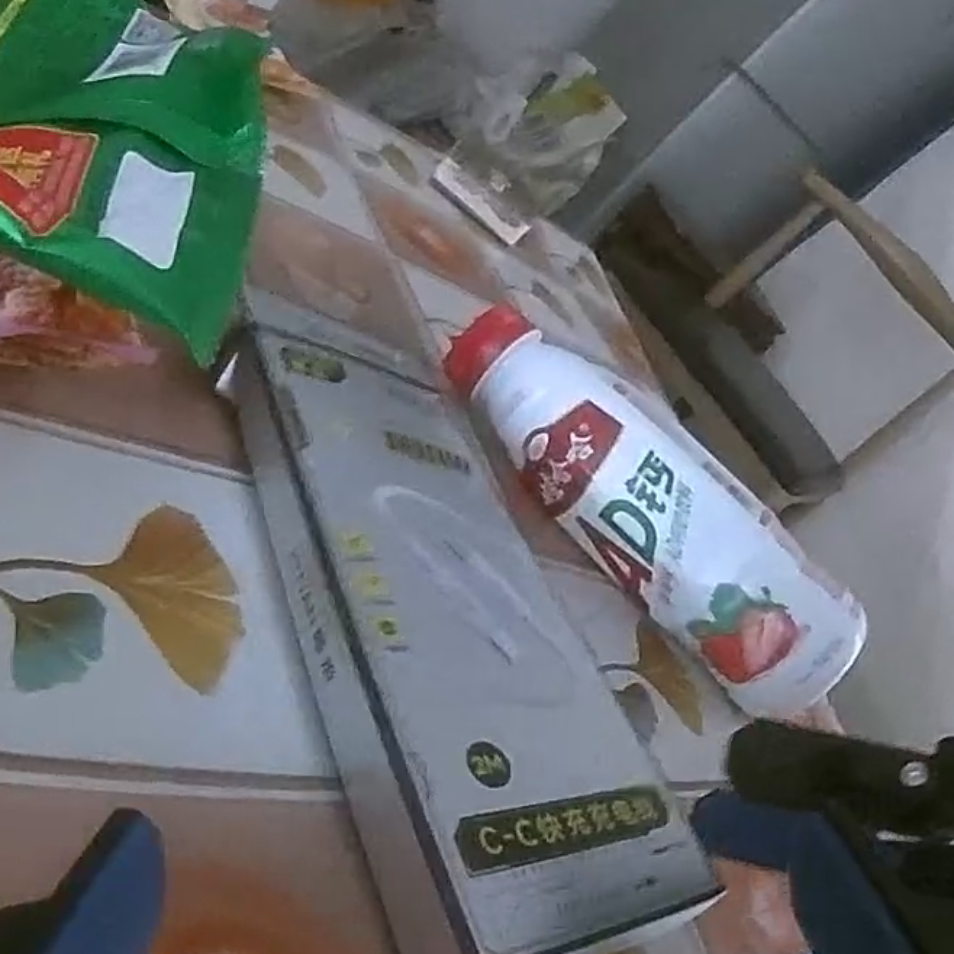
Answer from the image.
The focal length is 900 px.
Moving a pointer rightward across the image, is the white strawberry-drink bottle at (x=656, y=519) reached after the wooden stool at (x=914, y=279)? No.
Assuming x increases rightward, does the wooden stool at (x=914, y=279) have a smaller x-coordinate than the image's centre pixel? No.
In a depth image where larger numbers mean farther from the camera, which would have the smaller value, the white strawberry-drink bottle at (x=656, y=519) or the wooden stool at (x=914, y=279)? The white strawberry-drink bottle.
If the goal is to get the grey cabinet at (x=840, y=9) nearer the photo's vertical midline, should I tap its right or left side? Right.
